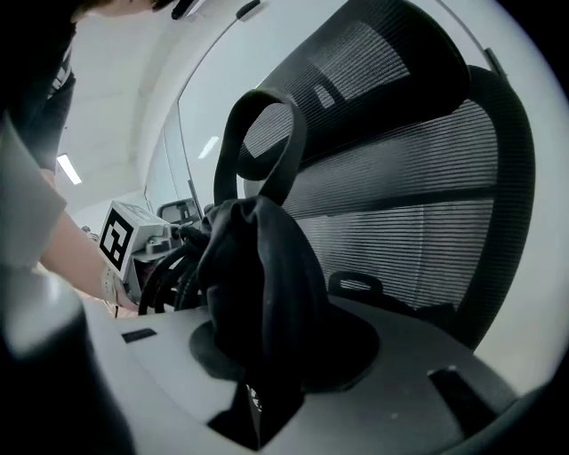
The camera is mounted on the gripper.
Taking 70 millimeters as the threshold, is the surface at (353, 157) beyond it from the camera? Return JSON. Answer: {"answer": true}
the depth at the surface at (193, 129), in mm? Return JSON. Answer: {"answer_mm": 497}
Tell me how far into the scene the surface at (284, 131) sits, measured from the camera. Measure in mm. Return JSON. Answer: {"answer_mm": 192}
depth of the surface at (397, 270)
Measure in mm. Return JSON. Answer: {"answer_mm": 172}
